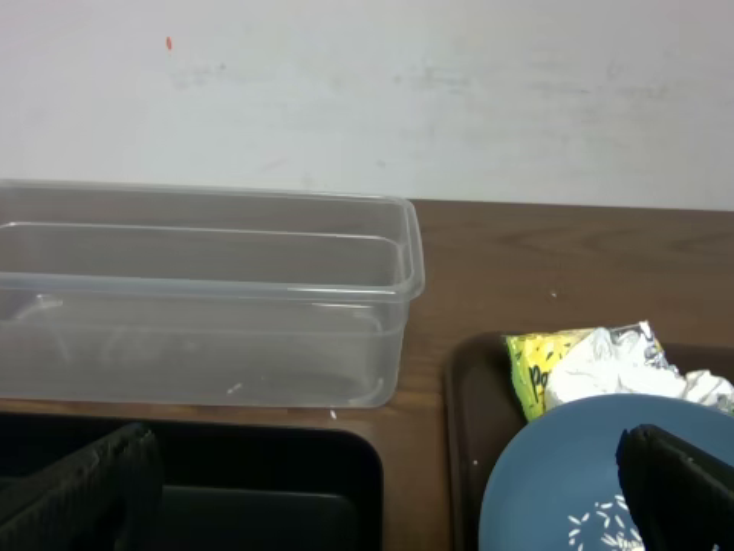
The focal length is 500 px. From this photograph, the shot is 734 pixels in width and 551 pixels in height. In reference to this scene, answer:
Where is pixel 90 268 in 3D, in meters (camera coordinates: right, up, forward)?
(-0.221, 0.005, 0.406)

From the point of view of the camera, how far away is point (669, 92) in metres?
0.555

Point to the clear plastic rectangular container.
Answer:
(158, 308)

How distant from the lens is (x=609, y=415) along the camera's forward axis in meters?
0.262

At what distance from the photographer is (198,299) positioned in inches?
10.61

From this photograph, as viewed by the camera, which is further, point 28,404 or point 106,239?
point 106,239

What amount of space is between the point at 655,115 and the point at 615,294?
263 mm

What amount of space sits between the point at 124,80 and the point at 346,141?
0.819 feet

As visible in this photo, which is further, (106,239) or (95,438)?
(106,239)

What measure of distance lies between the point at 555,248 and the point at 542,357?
0.236 meters

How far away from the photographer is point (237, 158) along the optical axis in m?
0.596

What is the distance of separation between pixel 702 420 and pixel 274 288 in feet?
0.786

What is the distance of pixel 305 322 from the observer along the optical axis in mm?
280

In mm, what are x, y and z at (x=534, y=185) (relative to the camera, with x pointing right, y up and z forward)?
(210, 112, 612)

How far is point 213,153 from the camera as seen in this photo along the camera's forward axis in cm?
59.3

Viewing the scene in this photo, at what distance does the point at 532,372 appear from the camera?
0.315 meters

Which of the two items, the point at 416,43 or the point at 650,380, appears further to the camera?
the point at 416,43

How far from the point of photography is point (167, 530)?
0.249m
